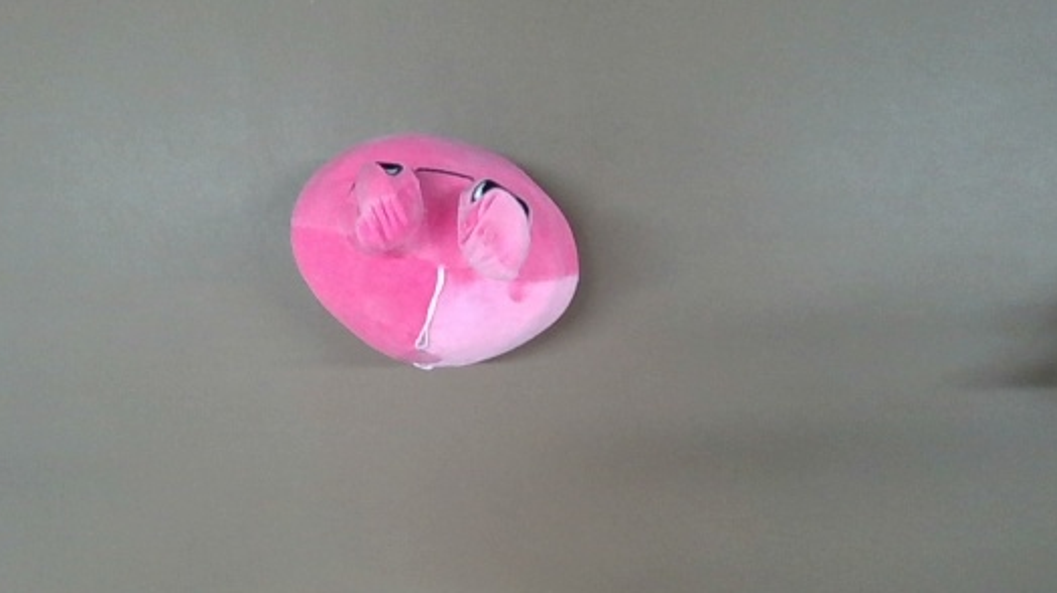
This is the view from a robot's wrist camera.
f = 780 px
Is the breadth of the pink toy smaller than 0.3 meters? Answer yes or no.
yes
Looking at this photo, what's the depth of the pink toy in m?
0.447 meters
